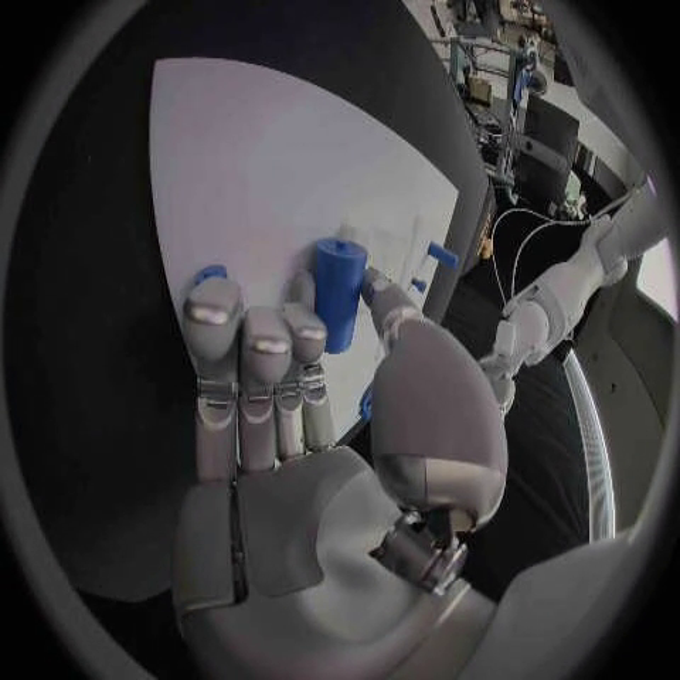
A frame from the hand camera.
1. camera to point (x=400, y=265) distance pls
21.1 cm.
2. Is distance camera to point (x=242, y=262) smaller than 20 cm?
Yes.
3. What depth would a depth sensor at the camera report for point (x=182, y=386)?
9.0 cm.
4. Depth of point (x=302, y=135) from the viewer?
7.9 cm.
5. Guess how far point (x=378, y=136) is from the lens.
11.1 cm.
6. How far from point (x=182, y=386) is point (x=242, y=262)?
6.9 cm.
